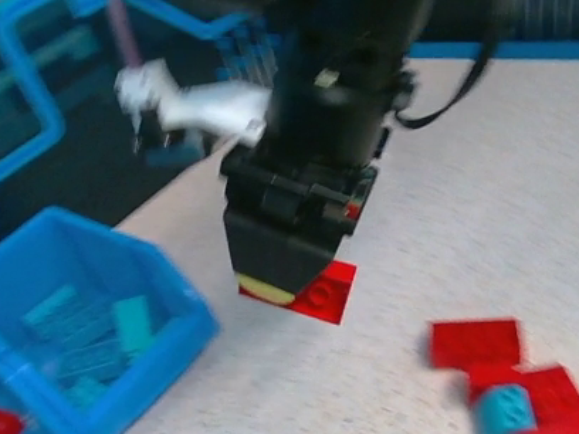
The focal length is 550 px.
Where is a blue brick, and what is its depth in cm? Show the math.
Pixel: (504, 414)
Edge pixels: (476, 421), (532, 413)
Size in the image = √((532 − 476)² + (421 − 413)²) = 57 px
Physical size ≈ 3.7 cm
Distance from the camera = focal length × physical size ÷ size in the image = 550 × 3.7 ÷ 57 = 35.7 cm
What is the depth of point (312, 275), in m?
0.277
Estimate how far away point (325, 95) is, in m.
0.235
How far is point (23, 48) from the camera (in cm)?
61.9
